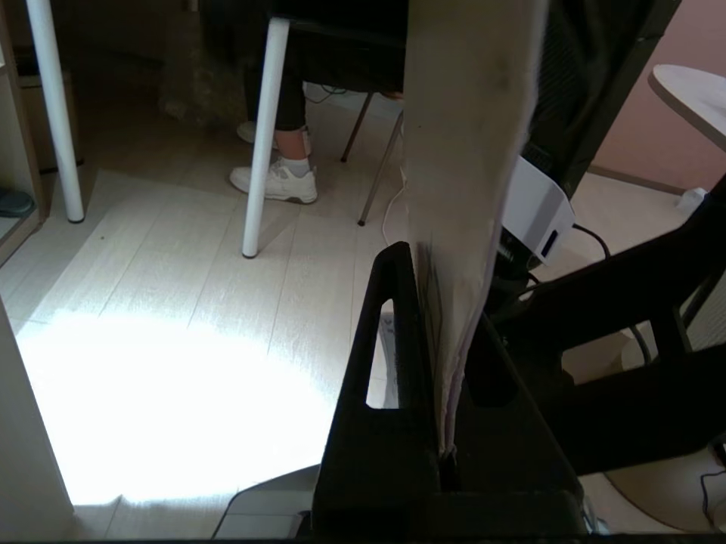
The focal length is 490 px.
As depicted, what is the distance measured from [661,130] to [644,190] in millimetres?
333

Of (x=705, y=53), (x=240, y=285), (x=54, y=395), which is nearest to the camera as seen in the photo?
(x=54, y=395)

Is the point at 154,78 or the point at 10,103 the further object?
the point at 154,78

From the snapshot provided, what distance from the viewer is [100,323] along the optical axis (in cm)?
114.8

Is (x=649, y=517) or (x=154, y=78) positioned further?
(x=154, y=78)

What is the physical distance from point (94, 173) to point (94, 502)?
3.399 feet

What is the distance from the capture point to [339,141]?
2.117 m

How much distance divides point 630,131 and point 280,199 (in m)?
1.804

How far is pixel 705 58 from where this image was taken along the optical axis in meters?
2.088

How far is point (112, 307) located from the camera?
1189 mm

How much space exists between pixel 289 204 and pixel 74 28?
139.1cm

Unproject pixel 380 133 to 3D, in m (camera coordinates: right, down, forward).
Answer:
(0.077, -0.636, 2.289)

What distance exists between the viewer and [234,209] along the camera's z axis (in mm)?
1583

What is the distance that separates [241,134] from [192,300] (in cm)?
85.8

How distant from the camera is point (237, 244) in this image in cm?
146.9

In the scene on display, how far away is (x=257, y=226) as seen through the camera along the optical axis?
1.354 m

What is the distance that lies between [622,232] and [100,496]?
83.92 inches

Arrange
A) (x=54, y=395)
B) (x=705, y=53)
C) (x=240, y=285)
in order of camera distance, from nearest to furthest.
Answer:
1. (x=54, y=395)
2. (x=240, y=285)
3. (x=705, y=53)

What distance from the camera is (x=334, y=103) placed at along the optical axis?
237.6 centimetres

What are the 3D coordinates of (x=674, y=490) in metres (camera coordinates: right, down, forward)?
(0.764, 0.537, 1.178)

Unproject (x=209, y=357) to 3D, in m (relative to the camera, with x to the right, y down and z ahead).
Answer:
(-0.362, 0.202, 1.159)

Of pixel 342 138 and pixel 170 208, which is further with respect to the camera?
pixel 342 138

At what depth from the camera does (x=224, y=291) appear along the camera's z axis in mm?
1323
